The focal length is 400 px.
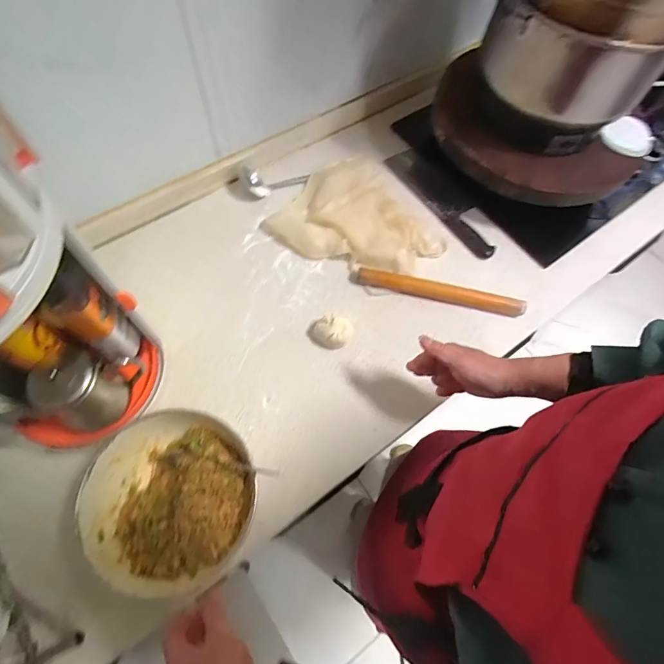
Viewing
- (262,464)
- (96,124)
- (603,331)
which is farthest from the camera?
(603,331)

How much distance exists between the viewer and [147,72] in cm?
56.8

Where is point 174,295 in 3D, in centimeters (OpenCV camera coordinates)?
(-29.8, -6.8, 75.4)

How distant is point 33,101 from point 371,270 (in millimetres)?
564

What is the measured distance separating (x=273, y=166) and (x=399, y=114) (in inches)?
11.79

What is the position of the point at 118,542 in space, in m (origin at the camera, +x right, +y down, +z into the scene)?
(-0.258, 0.254, 0.484)

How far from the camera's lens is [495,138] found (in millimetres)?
643

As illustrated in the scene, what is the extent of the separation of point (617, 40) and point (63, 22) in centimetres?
67.6

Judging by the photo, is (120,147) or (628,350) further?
(120,147)

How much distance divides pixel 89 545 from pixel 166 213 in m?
0.530

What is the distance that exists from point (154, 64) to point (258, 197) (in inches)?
9.57

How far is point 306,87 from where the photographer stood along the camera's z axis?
2.666ft

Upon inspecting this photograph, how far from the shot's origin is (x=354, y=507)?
122.6 centimetres

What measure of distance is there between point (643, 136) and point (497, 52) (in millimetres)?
290

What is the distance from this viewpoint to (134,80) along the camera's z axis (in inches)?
22.83

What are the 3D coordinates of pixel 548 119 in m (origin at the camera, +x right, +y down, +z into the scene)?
(0.316, -0.310, 0.583)

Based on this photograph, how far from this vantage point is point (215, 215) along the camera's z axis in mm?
732

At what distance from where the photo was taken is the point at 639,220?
70.0 cm

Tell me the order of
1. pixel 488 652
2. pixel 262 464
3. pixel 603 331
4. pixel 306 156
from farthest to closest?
pixel 603 331 → pixel 306 156 → pixel 262 464 → pixel 488 652

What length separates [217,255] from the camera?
0.751m

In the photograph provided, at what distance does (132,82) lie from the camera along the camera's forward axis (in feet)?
1.913

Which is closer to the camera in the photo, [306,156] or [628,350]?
[628,350]
